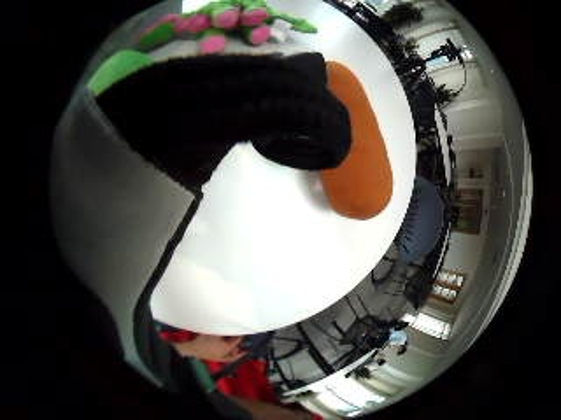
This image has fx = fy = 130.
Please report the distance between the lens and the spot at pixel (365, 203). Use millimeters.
135 mm
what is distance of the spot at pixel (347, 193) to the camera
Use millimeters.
138 mm
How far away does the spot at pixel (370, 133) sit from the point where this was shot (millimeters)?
118 mm
